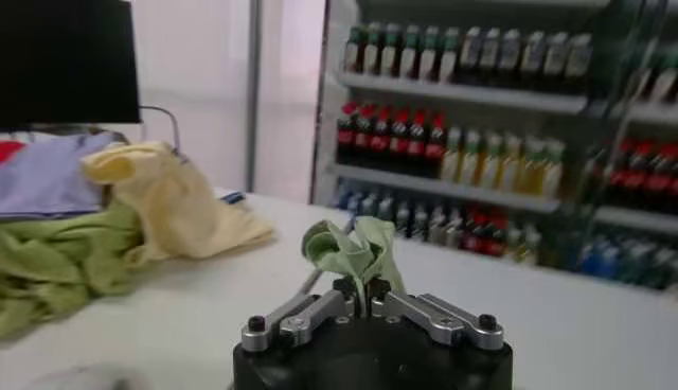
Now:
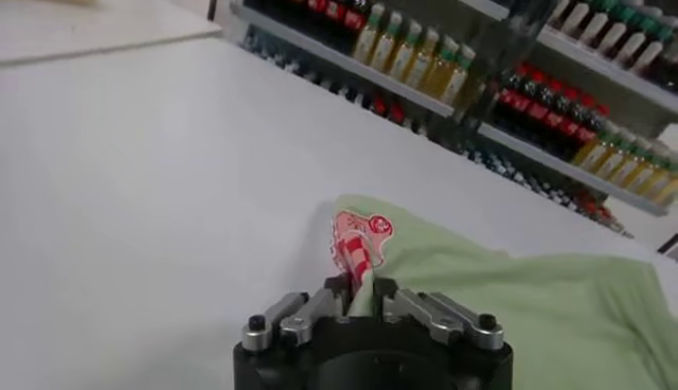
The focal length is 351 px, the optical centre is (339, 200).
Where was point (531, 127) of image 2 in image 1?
[655, 200]
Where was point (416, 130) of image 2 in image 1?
[523, 230]
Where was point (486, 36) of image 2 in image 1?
[568, 127]
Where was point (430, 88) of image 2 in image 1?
[525, 188]
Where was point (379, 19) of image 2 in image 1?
[458, 142]
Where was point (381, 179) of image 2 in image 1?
[571, 358]
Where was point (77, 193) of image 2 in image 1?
out of view
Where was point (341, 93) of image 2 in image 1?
[436, 213]
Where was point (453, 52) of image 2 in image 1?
[540, 150]
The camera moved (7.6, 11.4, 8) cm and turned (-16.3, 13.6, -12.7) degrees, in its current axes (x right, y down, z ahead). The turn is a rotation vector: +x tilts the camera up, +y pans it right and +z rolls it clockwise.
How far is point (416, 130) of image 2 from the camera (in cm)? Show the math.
In image 1: (523, 230)
Lens distortion: small
Corrected for the turn = (523, 230) rotated by (16.3, -13.6, 12.7) degrees = (428, 159)
Shift in y = 159 - 130 = 29 px
Pixels from centre = 159 - 200 = -41 px
Depth = (focal length * move down - pixels from centre * move ahead) / shift = (351 * 11.4 - (-41) * 8) / 29 = (4001.4 - (-328)) / 29 = 4329.4 / 29 = 149.3 cm
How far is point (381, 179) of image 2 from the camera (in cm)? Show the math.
In image 1: (571, 358)
Lens distortion: small
Corrected for the turn = (571, 358) rotated by (16.3, -13.6, 12.7) degrees = (430, 269)
Shift in y = 269 - 179 = 90 px
Pixels from centre = 269 - 200 = 69 px
Depth = (focal length * move down - pixels from centre * move ahead) / shift = (351 * 11.4 - 69 * 8) / 90 = (4001.4 - 552) / 90 = 3449.4 / 90 = 38.3 cm
